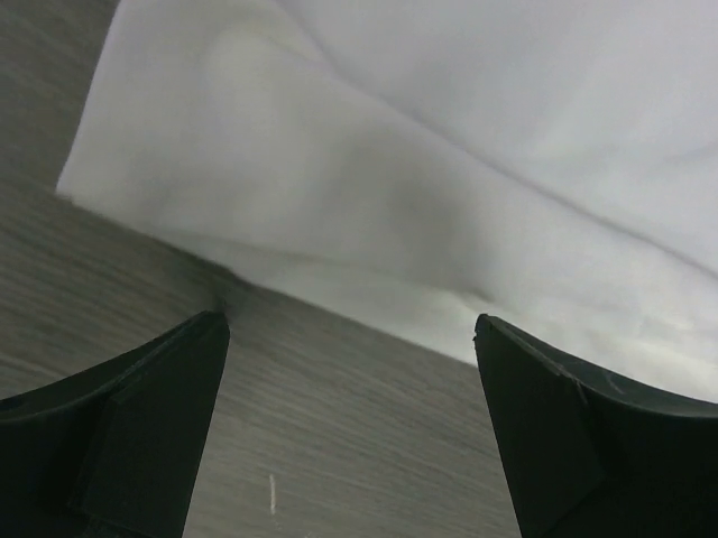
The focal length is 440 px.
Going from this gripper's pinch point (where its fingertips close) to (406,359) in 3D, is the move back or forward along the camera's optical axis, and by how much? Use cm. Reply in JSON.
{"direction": "forward", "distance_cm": 3.3}

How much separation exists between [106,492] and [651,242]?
0.687 ft

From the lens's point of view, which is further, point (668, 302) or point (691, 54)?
point (668, 302)

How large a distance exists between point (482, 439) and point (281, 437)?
98mm

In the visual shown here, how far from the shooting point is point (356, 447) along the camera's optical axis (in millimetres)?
194

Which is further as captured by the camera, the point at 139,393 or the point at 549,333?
the point at 549,333

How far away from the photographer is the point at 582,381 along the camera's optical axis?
0.287 ft

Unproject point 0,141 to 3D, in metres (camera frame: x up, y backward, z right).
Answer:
(0.036, -0.120, -0.099)

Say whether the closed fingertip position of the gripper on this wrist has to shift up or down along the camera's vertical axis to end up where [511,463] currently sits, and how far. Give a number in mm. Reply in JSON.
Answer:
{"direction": "down", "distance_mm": 34}

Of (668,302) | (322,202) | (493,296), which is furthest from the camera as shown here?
(668,302)

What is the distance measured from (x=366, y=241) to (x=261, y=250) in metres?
0.036

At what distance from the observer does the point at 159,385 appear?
9.9 cm

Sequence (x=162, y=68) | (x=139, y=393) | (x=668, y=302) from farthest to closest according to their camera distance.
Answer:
(x=668, y=302) → (x=162, y=68) → (x=139, y=393)

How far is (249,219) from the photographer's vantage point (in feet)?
0.473

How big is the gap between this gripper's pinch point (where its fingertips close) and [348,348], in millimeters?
26

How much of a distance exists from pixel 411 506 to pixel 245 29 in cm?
21.6

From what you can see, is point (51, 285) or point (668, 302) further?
point (668, 302)

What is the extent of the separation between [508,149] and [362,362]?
9.8 centimetres

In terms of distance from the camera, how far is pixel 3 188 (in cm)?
12.4

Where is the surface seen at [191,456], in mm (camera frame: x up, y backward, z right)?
(-50, -119, -46)

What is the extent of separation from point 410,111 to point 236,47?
0.184ft

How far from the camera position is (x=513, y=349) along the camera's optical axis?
0.379 ft

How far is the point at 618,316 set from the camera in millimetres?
193

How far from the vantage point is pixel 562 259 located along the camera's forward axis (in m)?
0.178

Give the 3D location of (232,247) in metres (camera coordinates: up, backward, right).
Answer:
(0.008, -0.147, -0.042)

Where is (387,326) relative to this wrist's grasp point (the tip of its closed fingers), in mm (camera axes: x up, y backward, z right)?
(-3, -24, 14)

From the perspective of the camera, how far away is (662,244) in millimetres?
189
